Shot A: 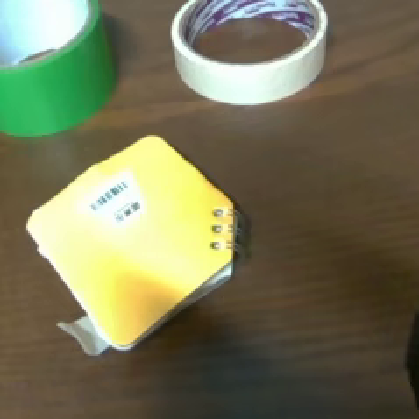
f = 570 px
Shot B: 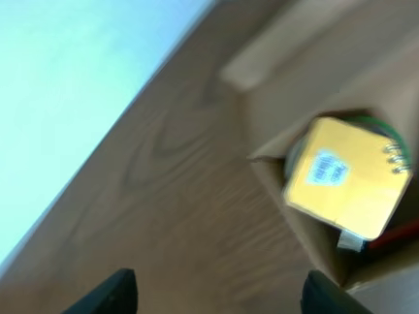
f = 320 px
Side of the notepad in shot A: left.
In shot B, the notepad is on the right.
